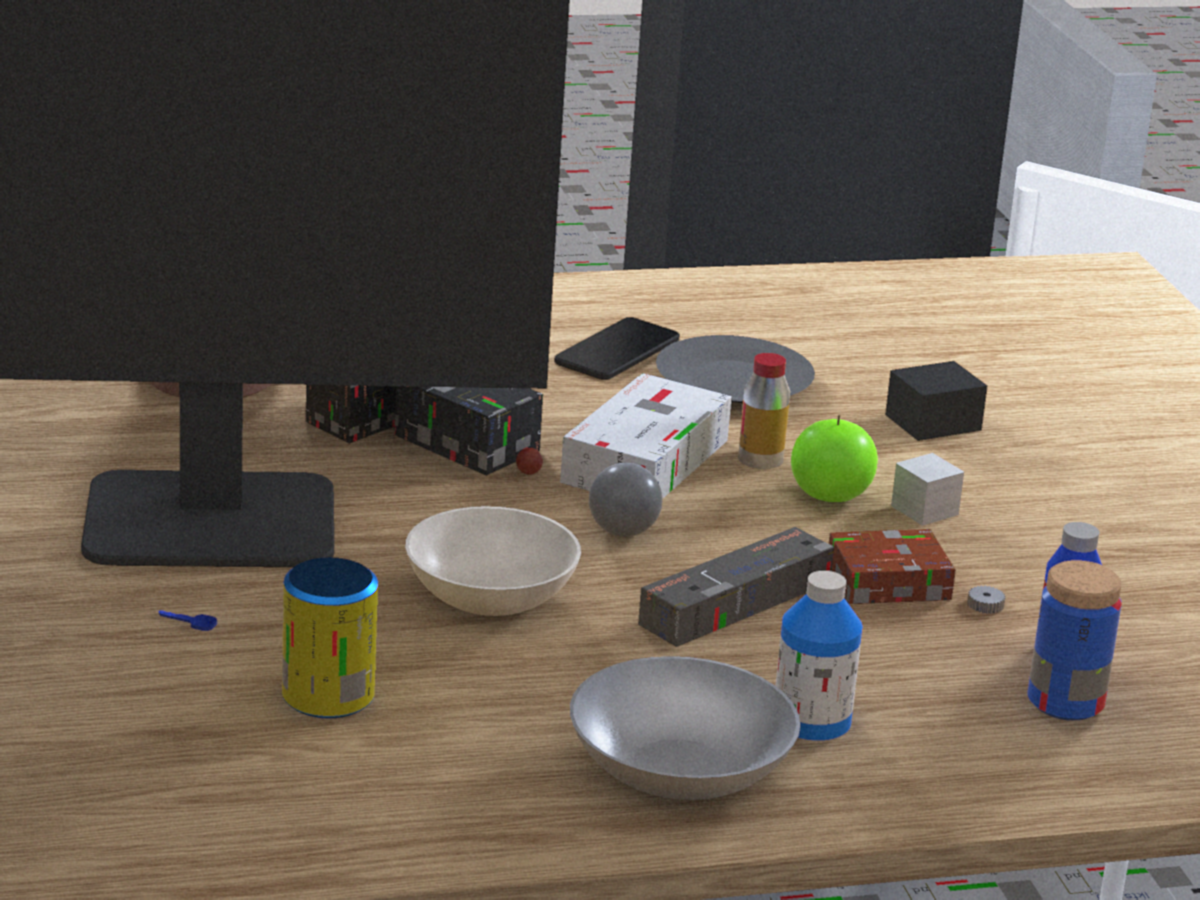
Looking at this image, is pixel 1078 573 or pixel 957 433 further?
pixel 957 433

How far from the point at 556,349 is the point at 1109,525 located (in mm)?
617

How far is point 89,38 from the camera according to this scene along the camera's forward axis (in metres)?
2.330

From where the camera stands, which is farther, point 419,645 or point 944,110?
point 944,110

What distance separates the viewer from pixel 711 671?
2.274 m

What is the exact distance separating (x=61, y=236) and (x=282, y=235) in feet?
0.610

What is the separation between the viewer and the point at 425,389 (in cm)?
267.6

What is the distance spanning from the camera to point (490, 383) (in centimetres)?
250.1

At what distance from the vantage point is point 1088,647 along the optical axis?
2.285 metres

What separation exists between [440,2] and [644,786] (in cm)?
67.6

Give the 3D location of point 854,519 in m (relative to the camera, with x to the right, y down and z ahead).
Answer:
(0.235, 0.064, 2.624)

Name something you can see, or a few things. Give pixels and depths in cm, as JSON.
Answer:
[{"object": "gear", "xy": [986, 599], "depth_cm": 247.8}, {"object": "box", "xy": [648, 432], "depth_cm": 265.1}]

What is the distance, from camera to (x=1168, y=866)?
3.840 metres

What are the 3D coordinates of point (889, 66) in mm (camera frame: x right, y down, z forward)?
(394, -521, 3861)

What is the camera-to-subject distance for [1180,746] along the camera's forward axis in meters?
2.296

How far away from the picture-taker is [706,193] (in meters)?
3.880

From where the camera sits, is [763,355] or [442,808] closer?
[442,808]

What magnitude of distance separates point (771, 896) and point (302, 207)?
160.1 centimetres
